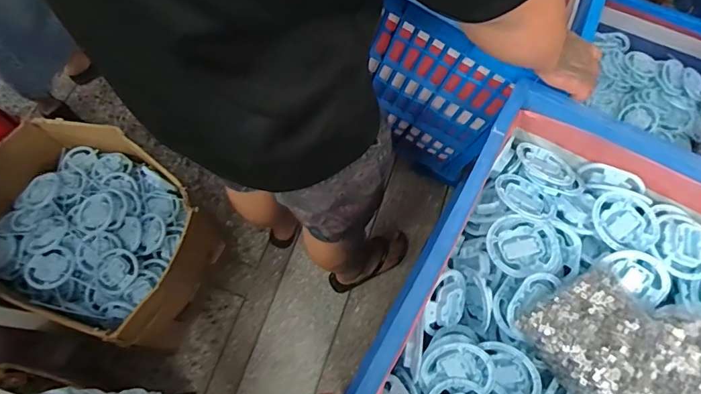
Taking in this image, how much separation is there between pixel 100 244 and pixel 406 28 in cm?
84.0

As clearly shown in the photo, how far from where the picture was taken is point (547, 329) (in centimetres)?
63.4

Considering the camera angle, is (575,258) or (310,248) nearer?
(575,258)

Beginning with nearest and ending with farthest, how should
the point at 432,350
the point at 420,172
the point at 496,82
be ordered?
1. the point at 432,350
2. the point at 496,82
3. the point at 420,172

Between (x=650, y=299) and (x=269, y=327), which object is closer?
(x=650, y=299)

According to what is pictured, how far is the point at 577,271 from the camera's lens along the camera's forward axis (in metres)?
0.697

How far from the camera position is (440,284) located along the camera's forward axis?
68.7 cm

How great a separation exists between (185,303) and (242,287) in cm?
26.9

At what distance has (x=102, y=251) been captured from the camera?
1.029 metres

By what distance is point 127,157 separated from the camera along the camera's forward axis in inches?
48.52

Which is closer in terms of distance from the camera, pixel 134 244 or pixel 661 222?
pixel 661 222

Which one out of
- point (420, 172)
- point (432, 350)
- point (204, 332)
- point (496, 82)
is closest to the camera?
point (432, 350)

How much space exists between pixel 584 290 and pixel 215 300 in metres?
1.038

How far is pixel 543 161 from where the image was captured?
78.1cm

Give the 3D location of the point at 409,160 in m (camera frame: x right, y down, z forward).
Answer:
(0.198, -0.124, 1.506)

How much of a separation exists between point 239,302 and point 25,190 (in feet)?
2.103

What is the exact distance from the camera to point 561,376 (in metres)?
0.628

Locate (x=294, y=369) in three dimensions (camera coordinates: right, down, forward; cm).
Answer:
(-16.2, 49.9, 129.7)

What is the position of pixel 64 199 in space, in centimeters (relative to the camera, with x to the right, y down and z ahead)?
(-72.9, 0.6, 112.6)

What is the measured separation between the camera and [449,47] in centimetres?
76.3

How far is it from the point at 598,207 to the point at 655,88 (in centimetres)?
91.1

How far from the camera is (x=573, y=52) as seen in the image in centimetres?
64.2

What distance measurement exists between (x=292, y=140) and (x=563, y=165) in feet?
1.593
